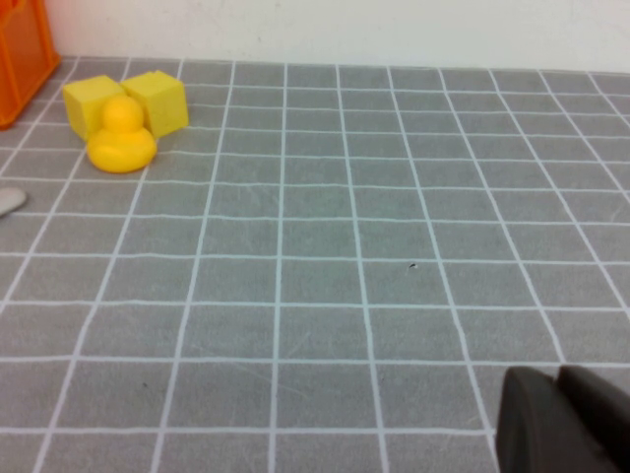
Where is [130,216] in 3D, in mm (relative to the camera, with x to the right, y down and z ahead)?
(-117, -21, 385)

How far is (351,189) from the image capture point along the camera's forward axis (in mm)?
423

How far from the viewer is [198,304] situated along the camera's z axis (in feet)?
1.09

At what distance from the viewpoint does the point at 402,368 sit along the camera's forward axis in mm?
306

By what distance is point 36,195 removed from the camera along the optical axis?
395mm

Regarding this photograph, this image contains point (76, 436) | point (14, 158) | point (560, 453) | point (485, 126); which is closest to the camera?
point (560, 453)

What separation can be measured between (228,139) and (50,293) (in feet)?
0.62

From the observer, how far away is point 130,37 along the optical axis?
549mm

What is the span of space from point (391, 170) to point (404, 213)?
0.169 ft

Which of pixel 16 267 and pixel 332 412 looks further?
pixel 16 267

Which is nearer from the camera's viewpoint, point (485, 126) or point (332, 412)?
point (332, 412)

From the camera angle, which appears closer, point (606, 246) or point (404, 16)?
point (606, 246)

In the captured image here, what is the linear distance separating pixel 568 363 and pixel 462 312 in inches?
2.34

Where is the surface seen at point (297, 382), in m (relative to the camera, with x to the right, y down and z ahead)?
(-0.008, 0.066, 0.295)

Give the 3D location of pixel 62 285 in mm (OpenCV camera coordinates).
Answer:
(-140, 20, 336)

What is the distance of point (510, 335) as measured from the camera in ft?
1.07

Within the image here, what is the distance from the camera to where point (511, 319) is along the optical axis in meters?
0.34

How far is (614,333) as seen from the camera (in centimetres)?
33.4

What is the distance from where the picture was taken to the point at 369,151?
463 millimetres

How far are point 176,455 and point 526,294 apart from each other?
0.707ft

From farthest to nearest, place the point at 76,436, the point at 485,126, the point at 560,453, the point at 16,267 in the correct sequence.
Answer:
the point at 485,126
the point at 16,267
the point at 76,436
the point at 560,453

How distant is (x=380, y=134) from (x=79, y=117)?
22.8 centimetres

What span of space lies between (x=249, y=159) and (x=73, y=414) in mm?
229
